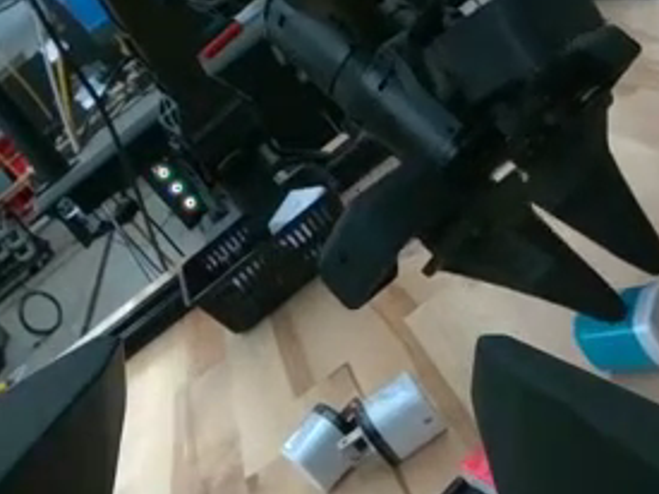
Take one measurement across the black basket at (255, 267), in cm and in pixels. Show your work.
True span ≈ 13.9 cm
Edge pixels: (201, 308), (337, 197)
Span in the image = sqrt((337 - 201)^2 + (308 - 197)^2) = 176 px
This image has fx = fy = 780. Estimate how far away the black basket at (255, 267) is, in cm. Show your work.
Distance from the camera = focal length * true span / span in the image = 780 * 13.9 / 176 = 61.6 cm
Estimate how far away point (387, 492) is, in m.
0.369
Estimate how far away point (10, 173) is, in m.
4.129
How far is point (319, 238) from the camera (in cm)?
61.9
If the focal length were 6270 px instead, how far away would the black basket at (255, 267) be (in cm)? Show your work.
Distance from the camera = focal length * true span / span in the image = 6270 * 13.9 / 176 = 495.2 cm
